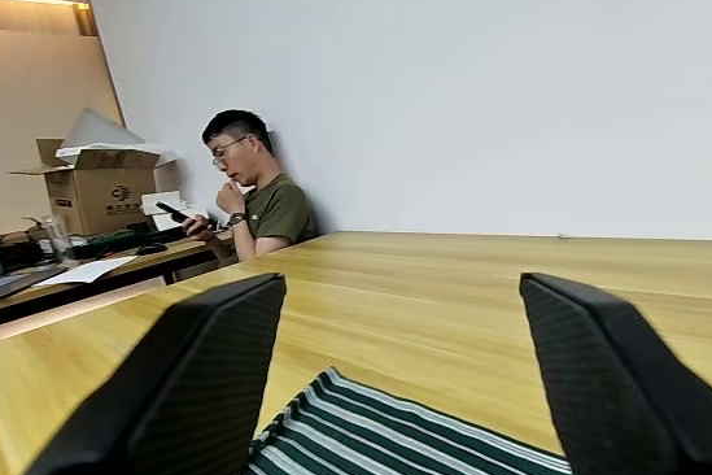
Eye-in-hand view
Measure how far the T-shirt at (279, 212) and the box at (95, 195) are from each other.

Around 840 millimetres.

Find the true width of the T-shirt at (279, 212).

Probably around 195 millimetres.

Guess how far the T-shirt at (279, 212) is from the lens.

Close to 1153 millimetres.

